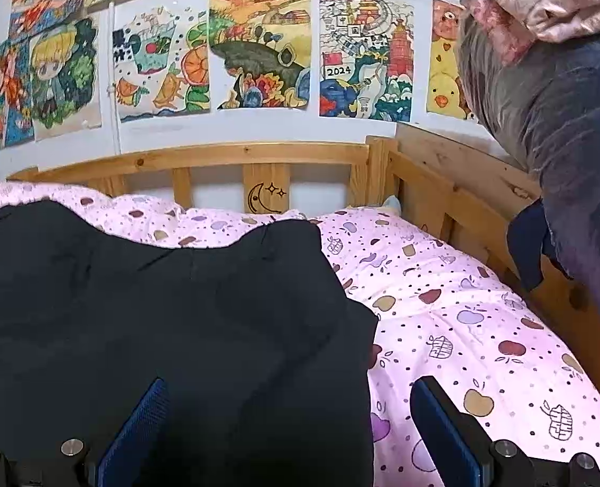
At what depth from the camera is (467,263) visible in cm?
28.0

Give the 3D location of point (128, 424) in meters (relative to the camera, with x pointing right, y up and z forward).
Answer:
(-0.051, -0.052, 0.076)

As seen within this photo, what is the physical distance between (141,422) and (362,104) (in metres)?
0.866

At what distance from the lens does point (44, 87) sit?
65.9 cm

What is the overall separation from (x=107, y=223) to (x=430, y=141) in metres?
0.609

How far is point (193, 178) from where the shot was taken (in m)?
0.823

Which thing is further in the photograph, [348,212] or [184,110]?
[184,110]

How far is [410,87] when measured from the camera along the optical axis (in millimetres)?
787

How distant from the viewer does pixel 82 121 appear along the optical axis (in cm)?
73.2

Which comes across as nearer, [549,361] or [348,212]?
[549,361]

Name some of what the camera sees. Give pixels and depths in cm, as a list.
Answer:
- wooden bed rail [230, 155]: 77.9 cm
- pink bedcover [469, 335]: 18.8 cm

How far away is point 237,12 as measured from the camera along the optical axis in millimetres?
666

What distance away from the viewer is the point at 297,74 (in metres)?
0.757

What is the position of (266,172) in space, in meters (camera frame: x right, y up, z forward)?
(-0.083, 0.180, 0.808)

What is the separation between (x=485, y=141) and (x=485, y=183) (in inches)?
22.20

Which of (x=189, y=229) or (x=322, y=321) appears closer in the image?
(x=322, y=321)

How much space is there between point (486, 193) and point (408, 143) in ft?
1.080

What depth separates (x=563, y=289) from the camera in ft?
0.707
